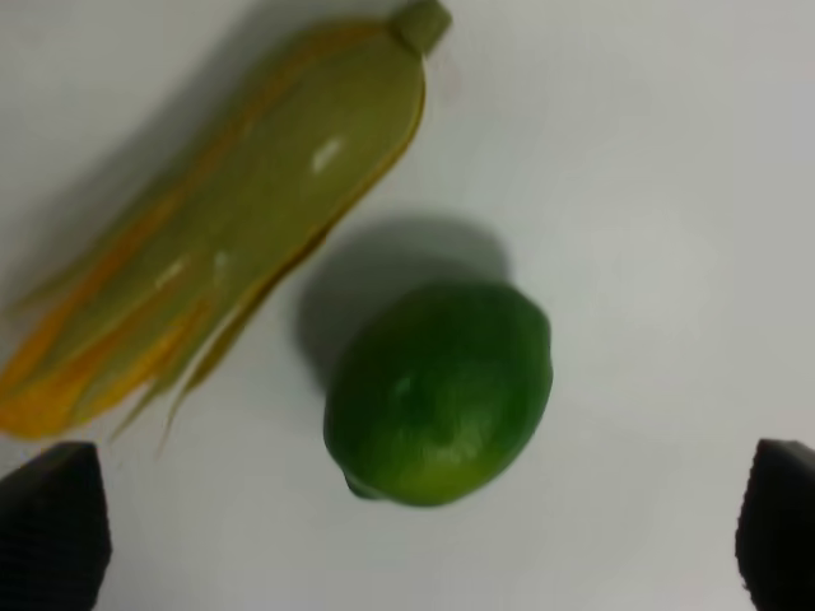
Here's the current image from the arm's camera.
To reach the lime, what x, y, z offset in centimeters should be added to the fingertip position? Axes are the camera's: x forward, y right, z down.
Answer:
(10.4, 0.6, -0.5)
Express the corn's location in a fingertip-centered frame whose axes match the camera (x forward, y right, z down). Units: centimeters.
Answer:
(10.0, -5.3, -4.8)
